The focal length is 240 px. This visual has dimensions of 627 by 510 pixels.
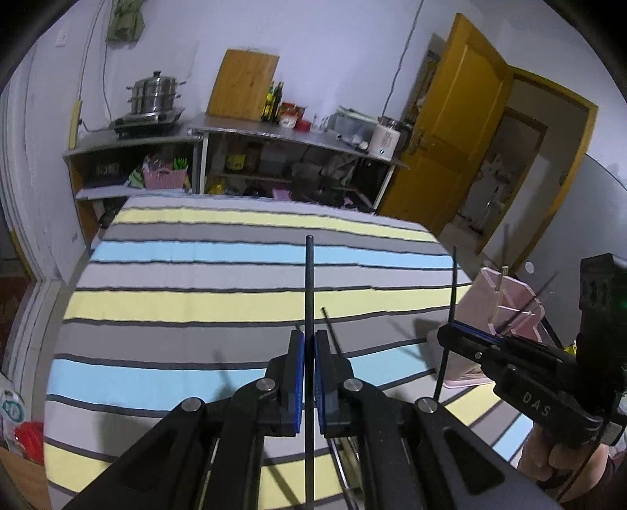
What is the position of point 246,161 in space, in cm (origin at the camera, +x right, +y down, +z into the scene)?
(-37.9, -66.8, 127.8)

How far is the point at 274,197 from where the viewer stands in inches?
52.57

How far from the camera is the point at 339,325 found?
303mm

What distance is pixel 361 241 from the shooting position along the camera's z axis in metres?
0.472

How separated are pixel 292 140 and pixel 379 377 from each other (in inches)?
40.67

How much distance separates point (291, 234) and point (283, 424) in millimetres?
379

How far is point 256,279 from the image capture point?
1.056ft

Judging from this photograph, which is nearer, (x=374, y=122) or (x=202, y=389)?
(x=202, y=389)

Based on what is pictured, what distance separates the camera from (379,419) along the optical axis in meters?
0.061

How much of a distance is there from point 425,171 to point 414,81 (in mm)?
726

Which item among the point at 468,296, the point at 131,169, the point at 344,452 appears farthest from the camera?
the point at 131,169

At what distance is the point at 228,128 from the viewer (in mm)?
882

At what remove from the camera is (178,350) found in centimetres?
21.7

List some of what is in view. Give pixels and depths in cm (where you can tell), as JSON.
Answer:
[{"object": "steamer pot", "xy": [155, 93]}, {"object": "yellow door", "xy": [455, 129], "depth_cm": 119.0}, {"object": "striped tablecloth", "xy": [235, 290], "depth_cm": 29.8}, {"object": "cutting board", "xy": [243, 84], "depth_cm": 99.2}, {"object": "black chopstick", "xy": [310, 282]}]

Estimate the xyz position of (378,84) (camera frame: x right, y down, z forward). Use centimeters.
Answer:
(45.8, -127.4, 120.4)

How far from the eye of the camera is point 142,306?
9.22 inches

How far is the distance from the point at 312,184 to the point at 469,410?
133.7cm

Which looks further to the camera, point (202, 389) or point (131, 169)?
point (131, 169)
